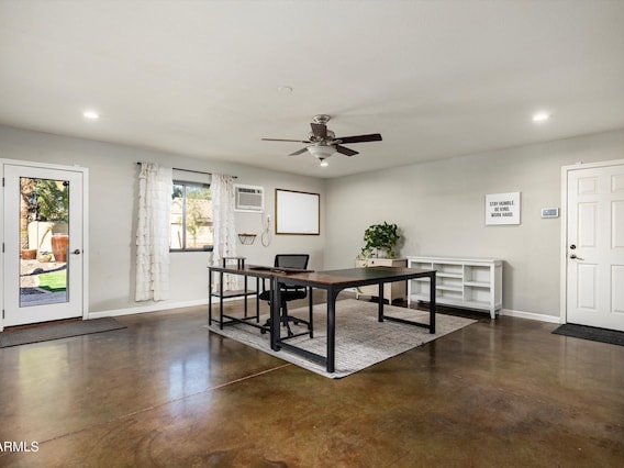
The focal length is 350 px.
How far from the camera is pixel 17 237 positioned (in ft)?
14.6

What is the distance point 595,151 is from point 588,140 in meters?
0.18

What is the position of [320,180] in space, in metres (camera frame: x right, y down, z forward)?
(0.19, -1.23, 8.17)

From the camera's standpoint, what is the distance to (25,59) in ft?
9.01

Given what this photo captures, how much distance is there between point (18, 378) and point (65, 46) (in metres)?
2.65

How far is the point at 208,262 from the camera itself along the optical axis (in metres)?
6.21

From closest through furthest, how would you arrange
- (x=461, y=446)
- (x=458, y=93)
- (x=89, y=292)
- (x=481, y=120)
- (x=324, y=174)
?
(x=461, y=446) < (x=458, y=93) < (x=481, y=120) < (x=89, y=292) < (x=324, y=174)

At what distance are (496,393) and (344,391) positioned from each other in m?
1.14

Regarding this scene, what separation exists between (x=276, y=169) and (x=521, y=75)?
481 cm

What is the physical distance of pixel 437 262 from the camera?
229 inches

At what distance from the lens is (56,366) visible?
3.20 m

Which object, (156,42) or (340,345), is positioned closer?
(156,42)

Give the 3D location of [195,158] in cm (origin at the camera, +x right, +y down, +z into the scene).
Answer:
(-200, -128, 605)

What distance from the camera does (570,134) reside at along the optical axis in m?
4.66

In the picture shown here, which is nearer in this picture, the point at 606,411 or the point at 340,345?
the point at 606,411

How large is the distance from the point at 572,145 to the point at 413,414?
446 cm

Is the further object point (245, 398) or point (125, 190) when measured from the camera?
point (125, 190)

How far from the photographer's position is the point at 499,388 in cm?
278

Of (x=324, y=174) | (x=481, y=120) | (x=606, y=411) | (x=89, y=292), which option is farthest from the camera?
(x=324, y=174)

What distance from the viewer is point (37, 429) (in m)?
2.18

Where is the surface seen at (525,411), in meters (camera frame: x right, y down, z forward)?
(1.46, 1.21, 2.42)

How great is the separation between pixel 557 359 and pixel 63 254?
235 inches

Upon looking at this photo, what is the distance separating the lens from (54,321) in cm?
474
